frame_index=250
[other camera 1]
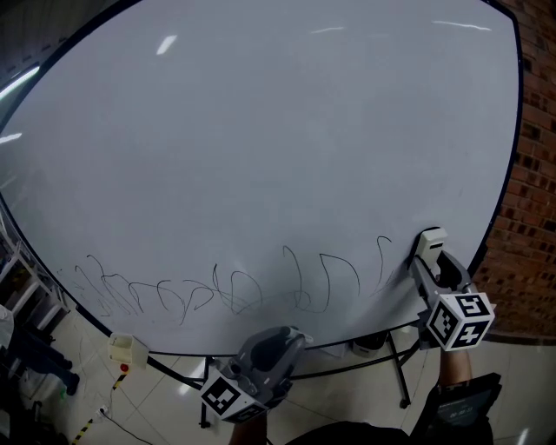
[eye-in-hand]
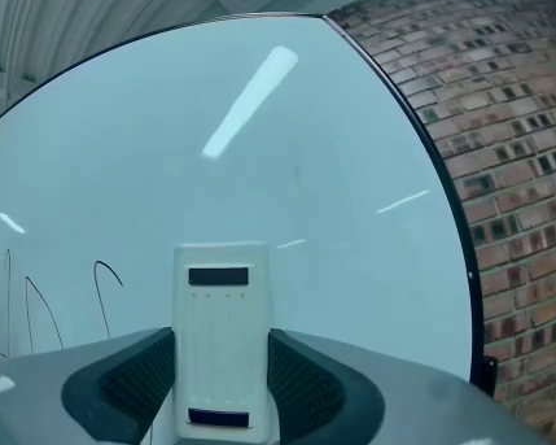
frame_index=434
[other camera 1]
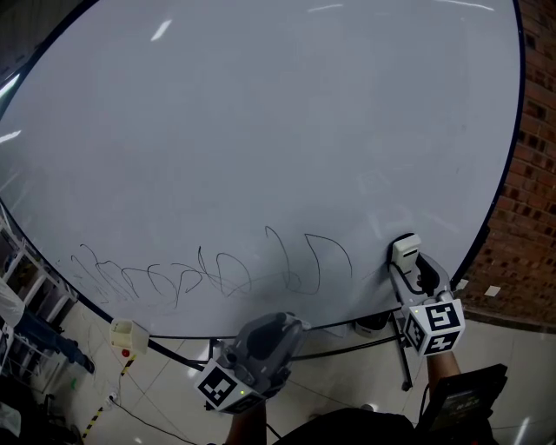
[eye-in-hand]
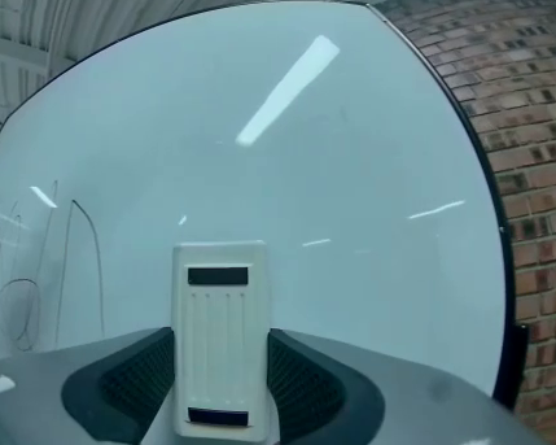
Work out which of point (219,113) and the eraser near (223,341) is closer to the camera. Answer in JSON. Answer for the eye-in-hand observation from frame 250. {"result": "eraser near (223,341)"}
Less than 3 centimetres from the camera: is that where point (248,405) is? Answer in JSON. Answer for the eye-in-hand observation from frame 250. {"result": false}
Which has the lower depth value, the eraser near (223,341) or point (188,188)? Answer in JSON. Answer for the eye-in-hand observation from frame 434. {"result": "eraser near (223,341)"}
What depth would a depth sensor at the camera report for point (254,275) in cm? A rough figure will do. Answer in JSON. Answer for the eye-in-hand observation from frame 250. {"result_cm": 10}
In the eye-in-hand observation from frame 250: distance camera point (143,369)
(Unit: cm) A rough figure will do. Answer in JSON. {"result_cm": 5}
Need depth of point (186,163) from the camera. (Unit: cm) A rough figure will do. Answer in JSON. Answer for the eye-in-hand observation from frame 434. {"result_cm": 15}
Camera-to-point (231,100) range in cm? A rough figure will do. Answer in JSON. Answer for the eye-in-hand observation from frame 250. {"result_cm": 18}
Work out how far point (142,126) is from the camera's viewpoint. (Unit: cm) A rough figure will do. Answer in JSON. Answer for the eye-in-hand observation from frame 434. {"result_cm": 16}
